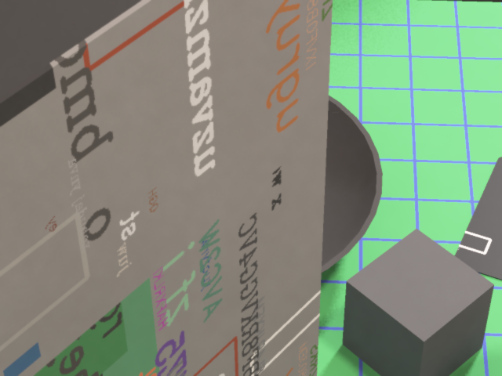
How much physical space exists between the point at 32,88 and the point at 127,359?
11.2 cm

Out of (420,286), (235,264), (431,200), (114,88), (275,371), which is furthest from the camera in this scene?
(431,200)

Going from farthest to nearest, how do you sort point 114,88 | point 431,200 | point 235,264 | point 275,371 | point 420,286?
point 431,200 > point 420,286 > point 275,371 > point 235,264 > point 114,88

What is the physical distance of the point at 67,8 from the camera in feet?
0.927

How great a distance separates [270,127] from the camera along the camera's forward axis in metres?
0.356

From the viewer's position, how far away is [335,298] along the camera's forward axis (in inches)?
25.11

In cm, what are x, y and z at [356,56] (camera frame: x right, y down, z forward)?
(6.3, -7.9, 76.8)

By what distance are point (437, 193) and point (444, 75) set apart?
98mm

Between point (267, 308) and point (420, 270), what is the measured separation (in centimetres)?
19.0

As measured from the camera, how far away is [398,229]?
26.34 inches

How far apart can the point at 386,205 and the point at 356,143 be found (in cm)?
3.8

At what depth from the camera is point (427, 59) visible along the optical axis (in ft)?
2.509

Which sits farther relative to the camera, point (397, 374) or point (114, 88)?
point (397, 374)

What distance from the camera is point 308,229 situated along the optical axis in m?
0.408

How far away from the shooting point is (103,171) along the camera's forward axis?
0.303 metres

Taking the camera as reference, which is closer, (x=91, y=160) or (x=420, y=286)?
(x=91, y=160)

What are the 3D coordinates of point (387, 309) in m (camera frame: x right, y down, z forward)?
(0.061, 0.054, 0.572)

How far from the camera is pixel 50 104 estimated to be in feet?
0.902

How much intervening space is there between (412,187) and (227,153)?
359 millimetres

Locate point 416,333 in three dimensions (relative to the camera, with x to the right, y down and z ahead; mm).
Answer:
(73, 64, 562)

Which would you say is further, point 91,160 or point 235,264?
point 235,264

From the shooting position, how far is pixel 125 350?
0.352 m
